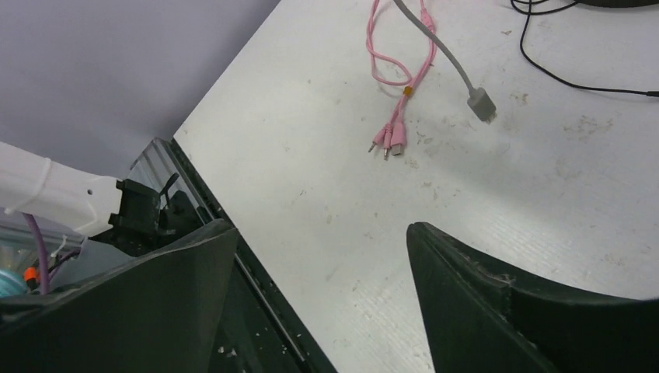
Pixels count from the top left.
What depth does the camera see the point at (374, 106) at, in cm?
I'd say 45.8 cm.
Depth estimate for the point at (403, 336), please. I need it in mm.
Somewhere near 334 mm.
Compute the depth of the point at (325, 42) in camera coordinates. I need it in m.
It's about 0.557 m away.
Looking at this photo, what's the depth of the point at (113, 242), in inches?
16.6 in.
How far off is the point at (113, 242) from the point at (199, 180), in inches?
Approximately 7.7 in.
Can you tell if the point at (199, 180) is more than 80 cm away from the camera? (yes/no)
No
